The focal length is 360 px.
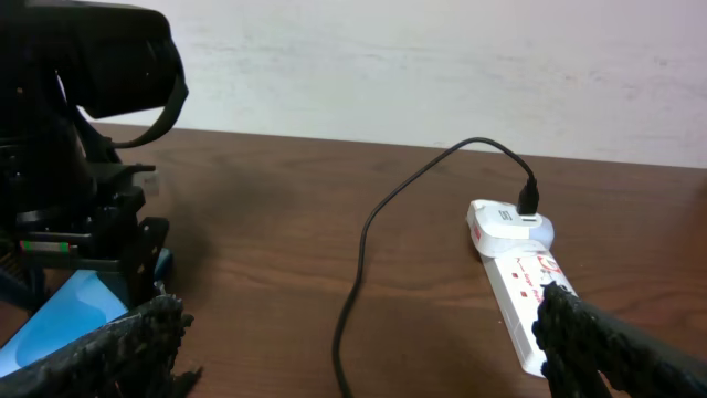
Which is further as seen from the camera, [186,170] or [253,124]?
[253,124]

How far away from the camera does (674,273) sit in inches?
14.25

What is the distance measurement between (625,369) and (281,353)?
0.248m

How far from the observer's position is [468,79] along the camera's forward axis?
1.802 ft

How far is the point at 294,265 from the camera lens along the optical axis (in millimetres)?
353

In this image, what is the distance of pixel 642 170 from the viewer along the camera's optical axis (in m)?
0.566

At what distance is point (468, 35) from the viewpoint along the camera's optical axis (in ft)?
1.700

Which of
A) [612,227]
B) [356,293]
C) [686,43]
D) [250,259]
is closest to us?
[356,293]

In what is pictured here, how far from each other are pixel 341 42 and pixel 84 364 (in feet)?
1.768

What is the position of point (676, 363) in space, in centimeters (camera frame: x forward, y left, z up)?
(5.8, -5.4, -2.7)

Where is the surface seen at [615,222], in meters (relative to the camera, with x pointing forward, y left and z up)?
(0.439, -0.329, -0.031)

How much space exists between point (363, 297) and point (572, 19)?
0.487 metres

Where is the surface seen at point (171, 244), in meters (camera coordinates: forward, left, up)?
(0.373, 0.187, -0.050)

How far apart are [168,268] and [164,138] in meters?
0.346

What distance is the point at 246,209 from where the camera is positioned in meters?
0.435

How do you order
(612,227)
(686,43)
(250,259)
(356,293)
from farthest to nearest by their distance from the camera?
(686,43) > (612,227) > (250,259) > (356,293)

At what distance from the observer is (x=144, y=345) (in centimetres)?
7.6

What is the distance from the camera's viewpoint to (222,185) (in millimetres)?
483

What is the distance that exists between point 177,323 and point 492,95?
1.880ft

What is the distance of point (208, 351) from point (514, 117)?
0.540 m

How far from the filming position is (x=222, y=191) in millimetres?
469

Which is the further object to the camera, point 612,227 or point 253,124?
point 253,124

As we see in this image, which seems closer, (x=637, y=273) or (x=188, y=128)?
(x=637, y=273)
